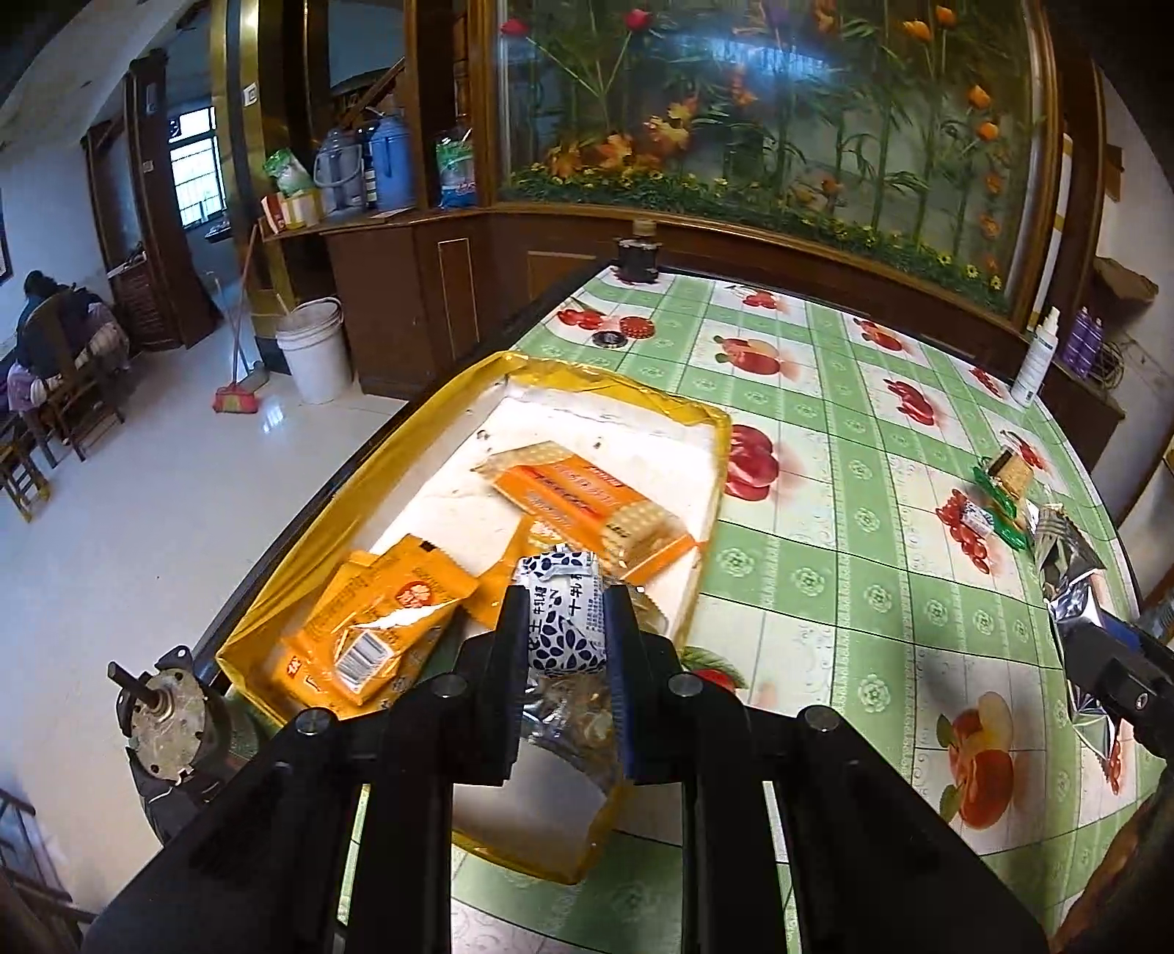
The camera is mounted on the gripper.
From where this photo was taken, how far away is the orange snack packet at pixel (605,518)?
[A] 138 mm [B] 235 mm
B

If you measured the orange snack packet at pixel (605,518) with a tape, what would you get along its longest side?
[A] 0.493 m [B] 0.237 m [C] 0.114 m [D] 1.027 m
C

